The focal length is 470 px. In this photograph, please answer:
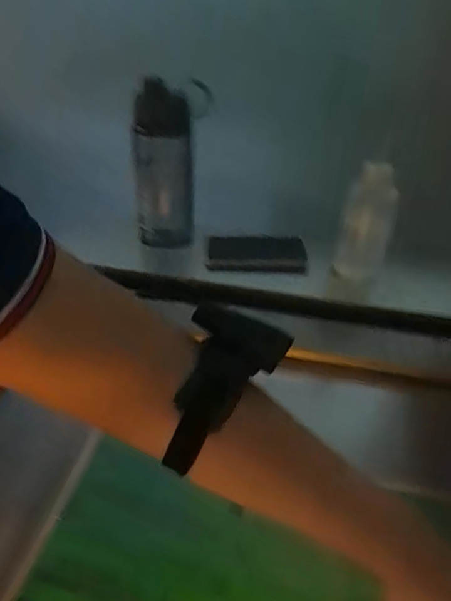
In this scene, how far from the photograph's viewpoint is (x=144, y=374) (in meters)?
0.318

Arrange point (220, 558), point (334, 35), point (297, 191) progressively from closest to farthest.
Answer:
point (334, 35) → point (220, 558) → point (297, 191)

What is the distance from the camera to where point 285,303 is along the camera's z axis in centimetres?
66.9

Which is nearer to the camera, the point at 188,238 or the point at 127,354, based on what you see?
the point at 127,354

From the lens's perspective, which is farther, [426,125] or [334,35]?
[426,125]

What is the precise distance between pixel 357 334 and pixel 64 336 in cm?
44.7

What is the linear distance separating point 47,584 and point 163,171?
50.3 cm

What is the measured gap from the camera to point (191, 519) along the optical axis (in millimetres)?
474

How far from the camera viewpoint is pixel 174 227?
0.725 metres

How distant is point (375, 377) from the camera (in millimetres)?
621

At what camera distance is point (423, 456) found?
641mm

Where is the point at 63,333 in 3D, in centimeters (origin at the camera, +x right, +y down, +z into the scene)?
(-10.4, 2.1, 30.3)

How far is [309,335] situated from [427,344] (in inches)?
6.20

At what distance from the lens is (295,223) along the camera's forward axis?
940 millimetres

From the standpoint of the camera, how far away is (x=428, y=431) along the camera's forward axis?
62.6cm

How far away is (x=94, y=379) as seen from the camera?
12.30 inches

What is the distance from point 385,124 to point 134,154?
341mm

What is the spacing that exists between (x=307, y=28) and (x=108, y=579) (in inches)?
20.77

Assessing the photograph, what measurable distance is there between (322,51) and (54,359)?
0.361 meters

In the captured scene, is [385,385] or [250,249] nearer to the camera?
[385,385]

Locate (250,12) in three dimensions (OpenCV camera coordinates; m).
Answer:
(0.029, -0.325, 0.533)

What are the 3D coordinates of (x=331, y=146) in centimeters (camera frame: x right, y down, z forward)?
(14.3, -20.8, 63.9)

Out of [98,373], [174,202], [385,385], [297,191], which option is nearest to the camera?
[98,373]
